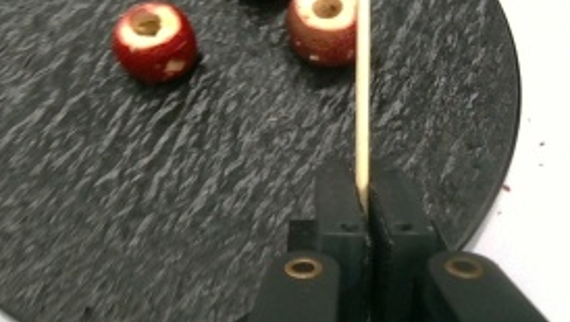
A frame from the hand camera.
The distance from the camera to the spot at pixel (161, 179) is 153mm.
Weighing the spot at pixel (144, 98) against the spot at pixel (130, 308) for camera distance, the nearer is the spot at pixel (130, 308).
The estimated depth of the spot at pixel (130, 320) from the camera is 124mm.
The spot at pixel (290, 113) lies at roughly 164mm from the camera.
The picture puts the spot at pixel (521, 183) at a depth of 157mm.
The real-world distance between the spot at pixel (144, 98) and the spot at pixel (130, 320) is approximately 80mm.
